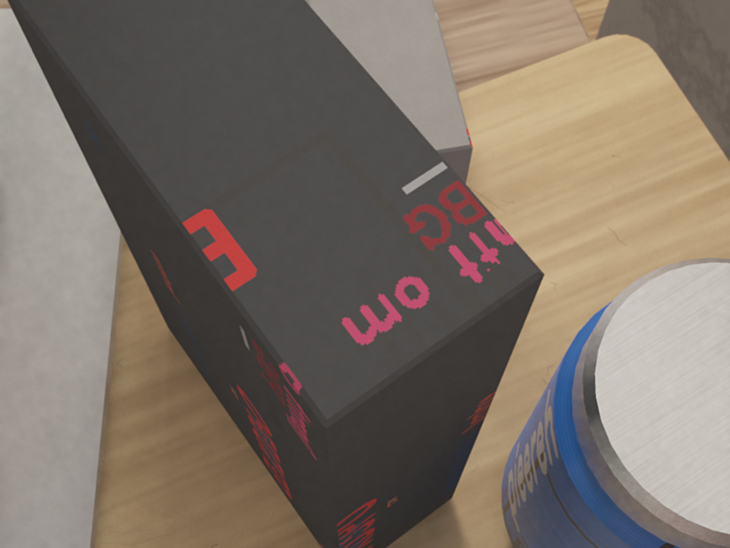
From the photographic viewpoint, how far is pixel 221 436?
30.7 cm

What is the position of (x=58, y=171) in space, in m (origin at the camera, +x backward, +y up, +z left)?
(-0.337, 0.034, 0.103)

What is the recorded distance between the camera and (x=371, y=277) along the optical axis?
148mm

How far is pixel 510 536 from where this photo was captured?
28.7 cm

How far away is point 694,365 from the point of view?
7.77 inches

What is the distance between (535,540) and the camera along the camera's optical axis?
26.0cm

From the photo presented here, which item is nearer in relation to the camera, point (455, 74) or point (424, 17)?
point (424, 17)

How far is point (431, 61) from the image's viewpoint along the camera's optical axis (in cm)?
30.9

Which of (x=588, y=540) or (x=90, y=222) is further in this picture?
(x=90, y=222)

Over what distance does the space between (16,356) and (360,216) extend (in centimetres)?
19.5

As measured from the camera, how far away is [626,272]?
12.97 inches

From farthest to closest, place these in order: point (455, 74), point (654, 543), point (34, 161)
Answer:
point (455, 74) > point (34, 161) > point (654, 543)

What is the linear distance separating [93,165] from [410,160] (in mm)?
89

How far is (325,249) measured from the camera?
149mm

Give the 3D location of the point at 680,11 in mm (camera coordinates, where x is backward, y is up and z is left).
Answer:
(-962, 250, -300)

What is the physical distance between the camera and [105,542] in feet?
0.96

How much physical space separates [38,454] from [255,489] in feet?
0.21

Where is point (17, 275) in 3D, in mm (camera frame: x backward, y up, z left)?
(-322, 0, 111)

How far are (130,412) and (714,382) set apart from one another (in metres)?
0.18

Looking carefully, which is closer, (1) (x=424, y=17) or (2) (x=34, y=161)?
(1) (x=424, y=17)

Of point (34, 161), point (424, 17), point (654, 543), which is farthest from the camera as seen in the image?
point (34, 161)

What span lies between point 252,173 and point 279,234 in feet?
0.04

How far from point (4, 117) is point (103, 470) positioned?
129 mm
